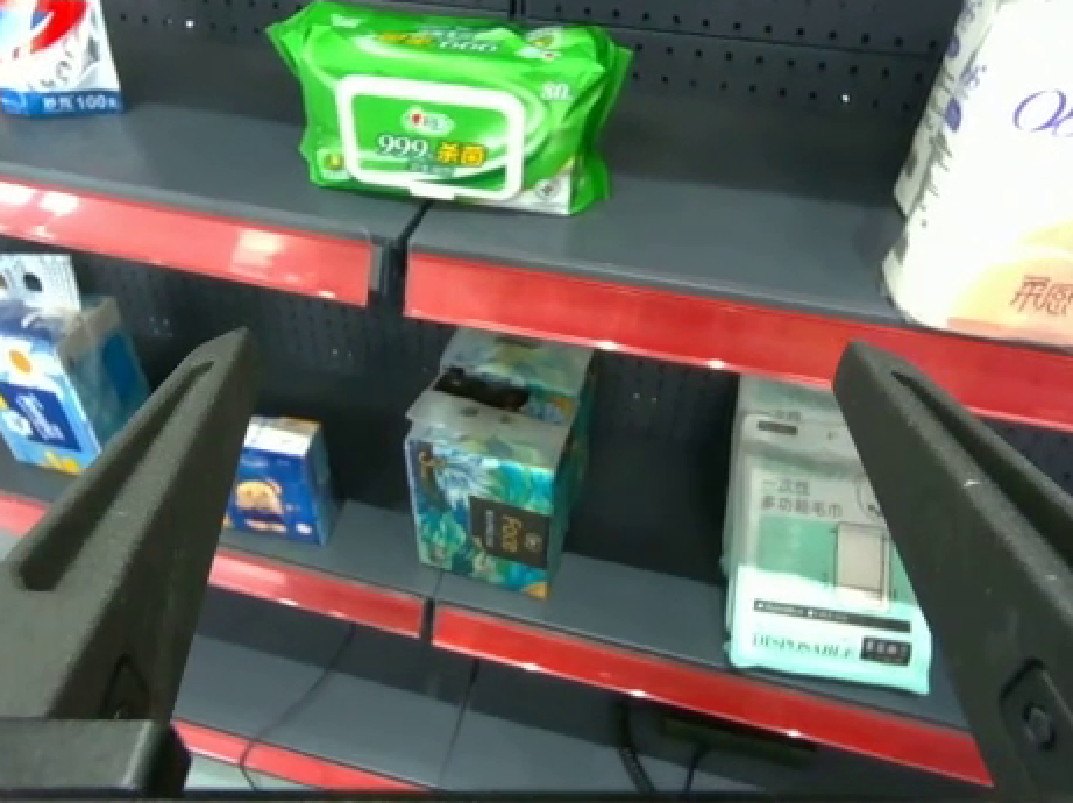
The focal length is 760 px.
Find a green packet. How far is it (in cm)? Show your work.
Location: (457, 105)
Endpoints: (304, 94), (603, 123)
Size in pixels = √((603 − 304)² + (123 − 94)²) = 300 px
True size ≈ 18.1 cm
Depth = focal length × true size ÷ size in pixels = 760 × 18.1 ÷ 300 = 45.9 cm
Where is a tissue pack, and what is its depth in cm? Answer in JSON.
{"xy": [47, 359], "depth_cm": 68.1}
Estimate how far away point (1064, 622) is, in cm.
7.4
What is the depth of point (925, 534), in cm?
9.9
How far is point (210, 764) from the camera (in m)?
0.965
